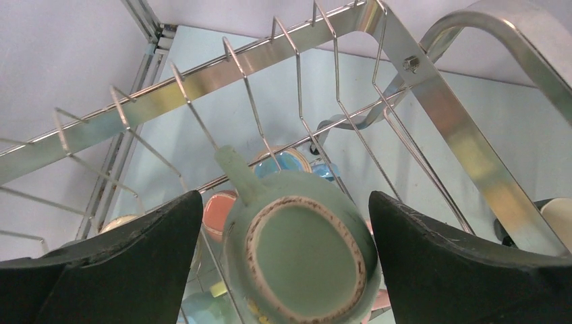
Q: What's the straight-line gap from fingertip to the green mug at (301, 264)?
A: About 44 mm
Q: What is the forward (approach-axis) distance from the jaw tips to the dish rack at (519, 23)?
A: About 43 mm
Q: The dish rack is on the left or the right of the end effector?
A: Right
